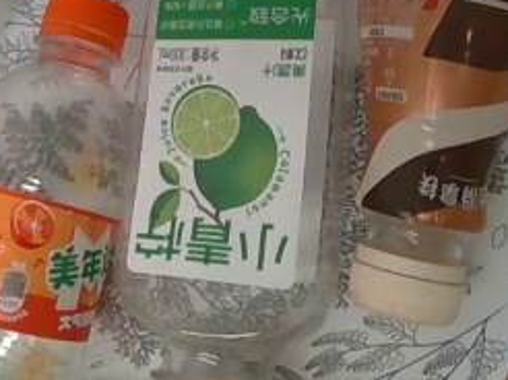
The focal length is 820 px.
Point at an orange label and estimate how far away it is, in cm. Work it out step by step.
Location: (23, 261)
Opposite edges: (3, 326), (39, 197)
Apparent size = √((39 − 3)² + (326 − 197)²) = 134 px
Physical size ≈ 4.0 cm
Distance from the camera = focal length × physical size / apparent size = 820 × 4.0 / 134 = 24.5 cm
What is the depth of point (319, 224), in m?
0.238
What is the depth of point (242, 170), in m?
0.245
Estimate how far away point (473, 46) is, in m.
0.219
